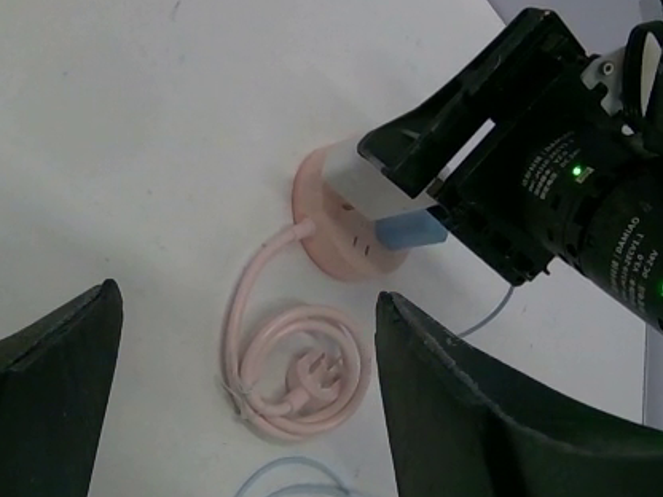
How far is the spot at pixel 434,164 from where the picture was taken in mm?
297mm
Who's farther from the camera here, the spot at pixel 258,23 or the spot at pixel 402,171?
the spot at pixel 258,23
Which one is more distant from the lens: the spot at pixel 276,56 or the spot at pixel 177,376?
the spot at pixel 276,56
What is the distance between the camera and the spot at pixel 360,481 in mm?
438mm
